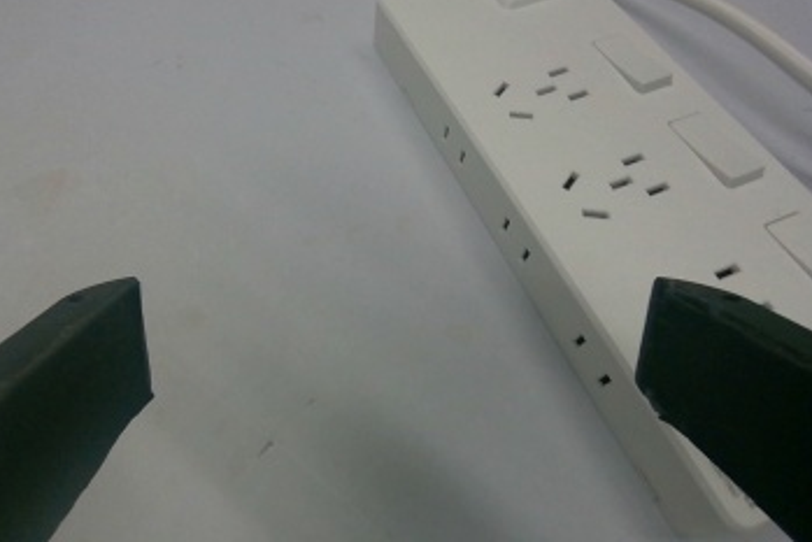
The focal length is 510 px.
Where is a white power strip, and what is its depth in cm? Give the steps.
Position in the image: (627, 189)
Edge pixels: (526, 287), (757, 143)
Span in the image = sqrt((757 - 526)**2 + (287 - 143)**2) = 272 px
True span ~ 8.8 cm
Depth = focal length * true span / span in the image = 510 * 8.8 / 272 = 16.5 cm
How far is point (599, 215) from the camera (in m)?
0.15
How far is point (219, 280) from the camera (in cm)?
17.5
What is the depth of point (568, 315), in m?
0.15
